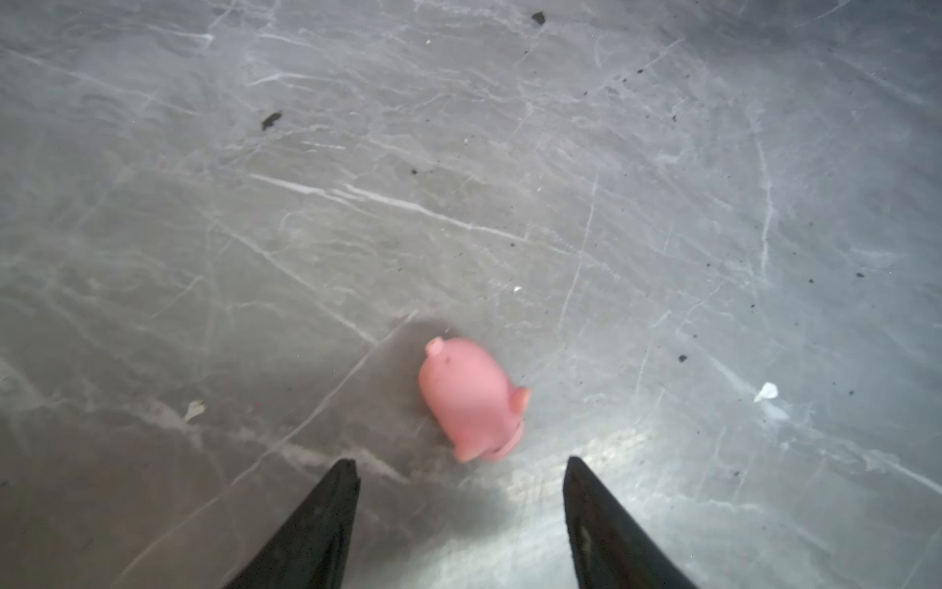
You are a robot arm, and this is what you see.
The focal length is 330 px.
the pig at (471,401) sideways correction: right 0.5 cm
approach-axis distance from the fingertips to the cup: not in this picture
